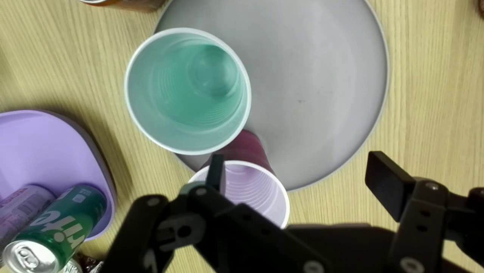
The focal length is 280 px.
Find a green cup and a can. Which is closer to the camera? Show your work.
Green cup: at (187, 83), depth ≈ 30.3 cm
Can: at (39, 252), depth ≈ 27.2 cm
Compare the depths: 27.2 < 30.3
Closer: can
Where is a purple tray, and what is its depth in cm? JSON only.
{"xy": [51, 158], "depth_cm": 35.3}
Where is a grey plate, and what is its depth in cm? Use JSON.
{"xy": [308, 44], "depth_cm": 29.8}
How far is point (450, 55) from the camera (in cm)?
30.3
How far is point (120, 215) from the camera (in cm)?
38.7
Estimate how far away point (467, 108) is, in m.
0.323
